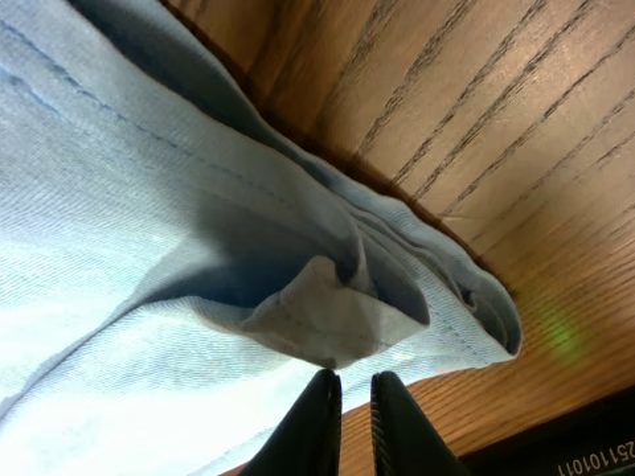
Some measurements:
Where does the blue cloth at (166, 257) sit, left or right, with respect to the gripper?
Left, no doubt.

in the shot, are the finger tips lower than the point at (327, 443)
No.

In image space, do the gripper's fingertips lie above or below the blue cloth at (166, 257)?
The gripper's fingertips appear below the blue cloth at (166, 257) in the image.

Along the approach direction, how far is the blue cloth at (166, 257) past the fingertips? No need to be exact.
About 3 centimeters along the axis.

